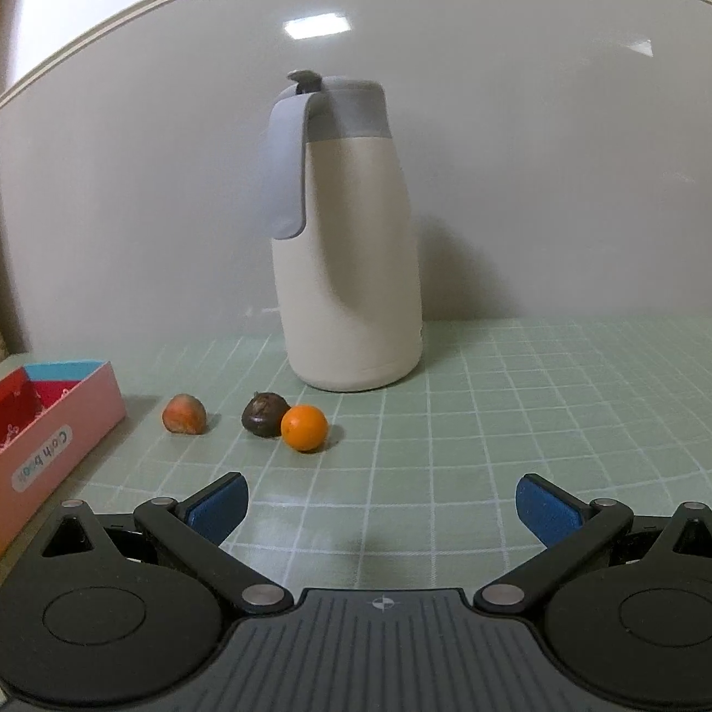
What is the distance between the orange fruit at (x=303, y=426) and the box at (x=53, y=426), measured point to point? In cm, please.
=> About 20.6 centimetres.
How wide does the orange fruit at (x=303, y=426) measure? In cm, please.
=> About 3.2 centimetres, judging by the image.
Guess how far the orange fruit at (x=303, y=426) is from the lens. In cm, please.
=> About 26.4 centimetres from the camera.
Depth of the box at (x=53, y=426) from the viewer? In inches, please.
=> 9.5 inches, roughly.
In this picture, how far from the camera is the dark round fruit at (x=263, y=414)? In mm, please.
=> Looks like 292 millimetres.
